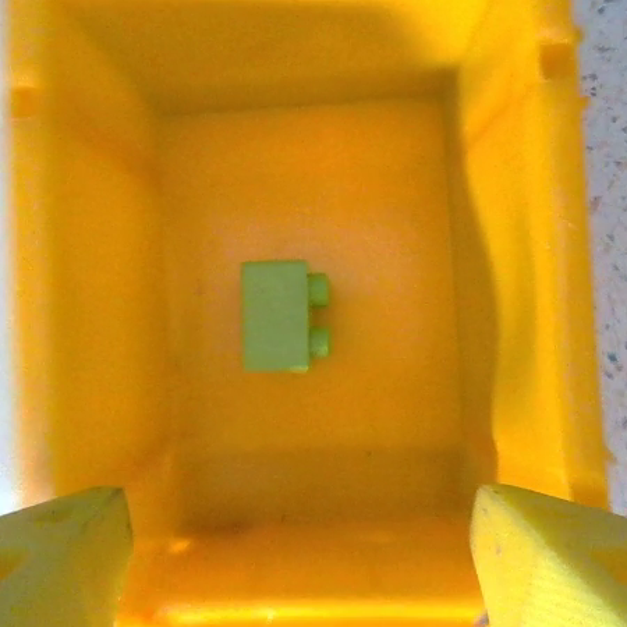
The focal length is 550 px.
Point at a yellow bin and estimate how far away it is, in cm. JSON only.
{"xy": [375, 128], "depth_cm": 18.5}
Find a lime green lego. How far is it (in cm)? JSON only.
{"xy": [282, 342], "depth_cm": 15.3}
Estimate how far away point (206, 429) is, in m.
0.188
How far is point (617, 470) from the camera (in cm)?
18.1
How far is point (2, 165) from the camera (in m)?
0.116
